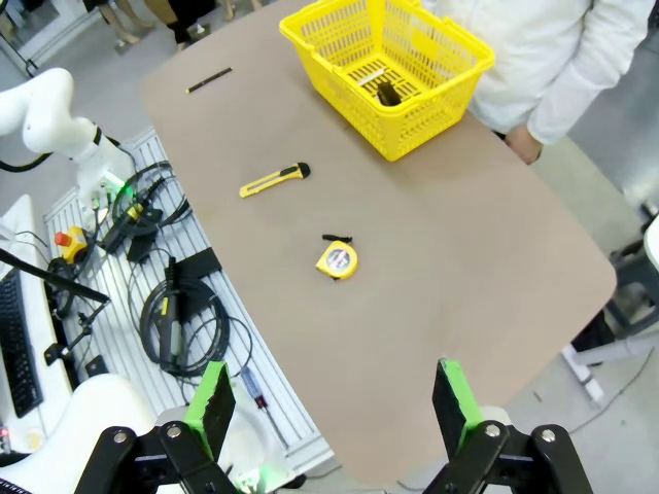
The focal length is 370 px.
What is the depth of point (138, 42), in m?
2.575
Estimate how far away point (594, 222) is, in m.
1.540
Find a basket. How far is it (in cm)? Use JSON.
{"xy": [355, 45], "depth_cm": 75.5}
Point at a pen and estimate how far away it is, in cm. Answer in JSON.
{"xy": [200, 84], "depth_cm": 86.2}
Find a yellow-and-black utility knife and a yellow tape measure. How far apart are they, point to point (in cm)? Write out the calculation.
Yellow-and-black utility knife: at (301, 170), depth: about 70.5 cm
Yellow tape measure: at (337, 261), depth: about 61.7 cm
Gap across the image: about 18.7 cm
Depth gap = 70.5 - 61.7 = 8.8 cm
Straight-line distance = sqrt(gap across the image^2 + depth gap^2) = sqrt(18.7^2 + 8.8^2) = 20.7 cm
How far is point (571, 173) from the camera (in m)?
1.644
